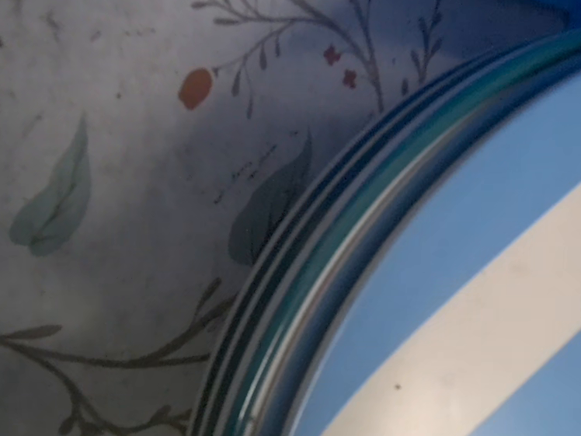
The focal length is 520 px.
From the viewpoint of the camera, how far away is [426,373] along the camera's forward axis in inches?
3.94

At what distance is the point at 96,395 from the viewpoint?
11.1 centimetres

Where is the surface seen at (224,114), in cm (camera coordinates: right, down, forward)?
(-1.4, -2.0, 11.5)

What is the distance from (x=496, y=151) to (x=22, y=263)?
0.299 ft

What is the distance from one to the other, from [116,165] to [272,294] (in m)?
0.043

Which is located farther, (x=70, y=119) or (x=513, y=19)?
(x=513, y=19)

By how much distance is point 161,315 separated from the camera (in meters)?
0.115

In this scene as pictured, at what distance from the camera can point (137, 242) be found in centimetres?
11.1

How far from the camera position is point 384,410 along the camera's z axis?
97mm

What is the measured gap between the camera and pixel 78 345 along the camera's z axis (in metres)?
0.108

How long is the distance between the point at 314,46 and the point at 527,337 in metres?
0.075

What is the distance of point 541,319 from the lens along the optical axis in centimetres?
11.1

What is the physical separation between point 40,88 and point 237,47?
0.130 feet

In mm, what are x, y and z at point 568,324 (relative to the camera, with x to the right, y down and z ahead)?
(61, 22, 114)

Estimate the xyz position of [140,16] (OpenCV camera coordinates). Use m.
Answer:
(-0.029, -0.035, 0.106)

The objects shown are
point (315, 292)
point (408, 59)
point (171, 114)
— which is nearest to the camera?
point (315, 292)

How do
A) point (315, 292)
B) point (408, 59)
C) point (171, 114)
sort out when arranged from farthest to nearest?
point (408, 59) > point (171, 114) > point (315, 292)

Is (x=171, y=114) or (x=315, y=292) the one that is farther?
(x=171, y=114)

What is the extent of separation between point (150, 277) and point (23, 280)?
25mm

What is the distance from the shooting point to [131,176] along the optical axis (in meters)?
0.109

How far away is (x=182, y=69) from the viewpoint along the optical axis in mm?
110
